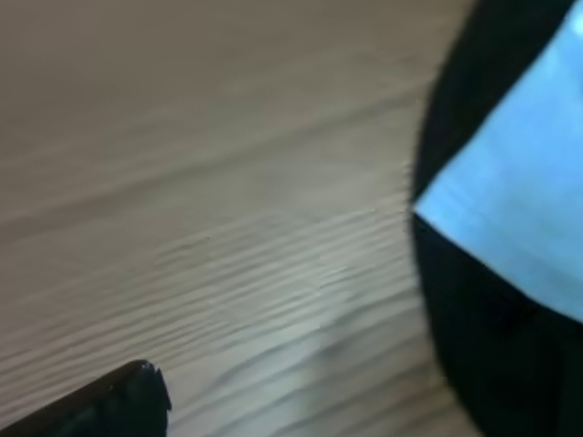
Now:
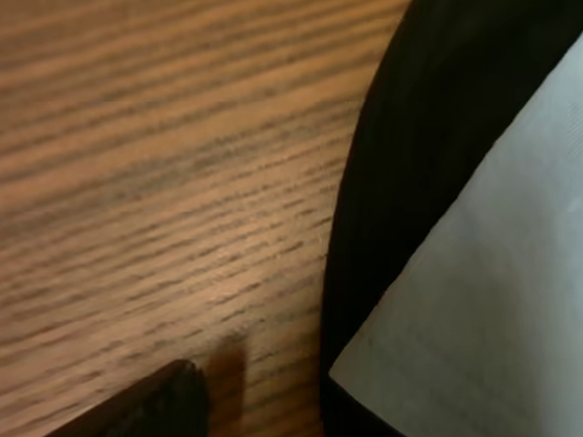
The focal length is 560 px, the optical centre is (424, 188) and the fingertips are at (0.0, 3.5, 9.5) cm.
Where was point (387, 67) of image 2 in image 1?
[443, 73]
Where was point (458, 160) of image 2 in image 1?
[475, 117]
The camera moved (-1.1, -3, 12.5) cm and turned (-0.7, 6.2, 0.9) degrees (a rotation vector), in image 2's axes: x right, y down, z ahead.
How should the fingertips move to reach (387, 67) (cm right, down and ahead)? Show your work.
Same point in image 1: (443, 73)
Lens distortion: small
With the camera's turn undone = (443, 73) rotated by (0.7, -6.2, -0.9) degrees = (380, 66)
Shift in x = 380 - 387 = -7 px, too small to triangulate
Estimated depth ≈ 13.1 cm
Right of the camera = (x - centre x) × depth / focal length = (387 - 424) × 13.1 / 560 = -0.9 cm
Down from the camera = (y - centre y) × depth / focal length = (67 - 188) × 13.1 / 560 = -2.8 cm
Offset = (right, down, depth) - fingertips = (-0.9, -2.8, 13.1) - (0.0, 3.5, 9.5) = (-0.9, -6.3, 3.6) cm
Between the fingers? no
